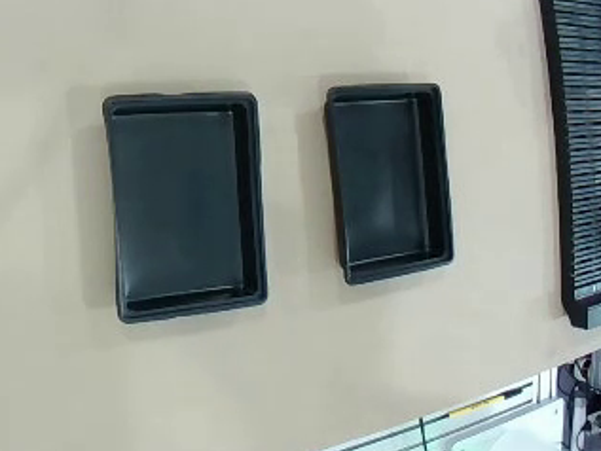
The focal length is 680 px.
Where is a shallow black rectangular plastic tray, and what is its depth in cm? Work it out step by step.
Location: (182, 150)
Edge pixels: (179, 95), (192, 313)
Apparent span = √((192 - 179)² + (313 - 95)²) = 218 px
Physical span ≈ 18.9 cm
Depth = focal length × physical span / apparent span = 680 × 18.9 / 218 = 59.0 cm
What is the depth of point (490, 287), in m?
0.75
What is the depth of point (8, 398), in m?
0.57
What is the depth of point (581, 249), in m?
0.78
